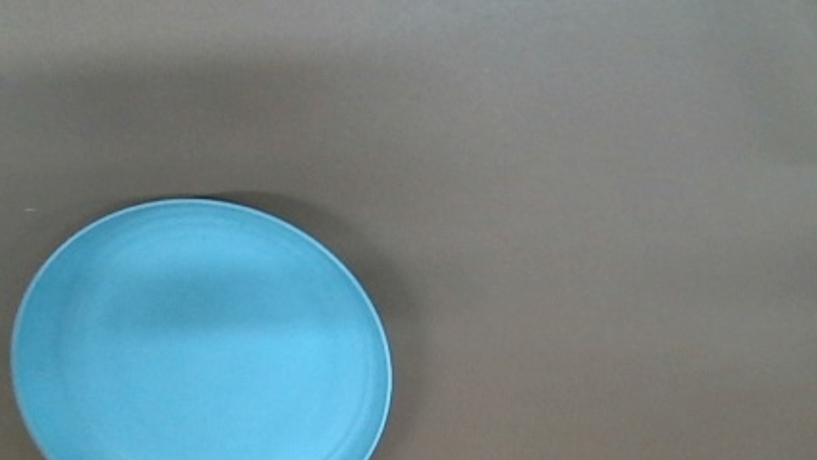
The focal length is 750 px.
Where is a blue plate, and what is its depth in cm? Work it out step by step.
Location: (201, 370)
Edges: (12, 368), (391, 368)
Apparent span = 391 - 12 = 379 px
Physical span ≈ 20.5 cm
Distance from the camera = focal length · physical span / apparent span = 750 · 20.5 / 379 = 40.6 cm
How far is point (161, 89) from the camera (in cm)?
36.0
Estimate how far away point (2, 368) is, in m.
0.415
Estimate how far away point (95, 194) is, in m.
0.380
